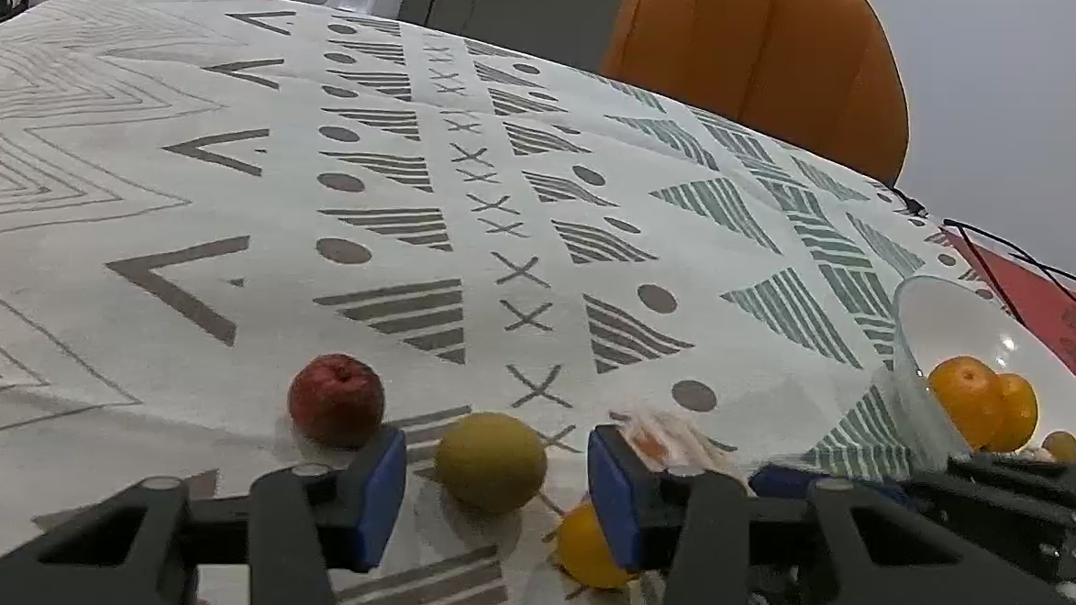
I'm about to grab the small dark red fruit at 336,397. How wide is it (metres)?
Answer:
0.025
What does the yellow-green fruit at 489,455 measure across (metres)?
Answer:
0.027
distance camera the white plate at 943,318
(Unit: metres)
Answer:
0.312
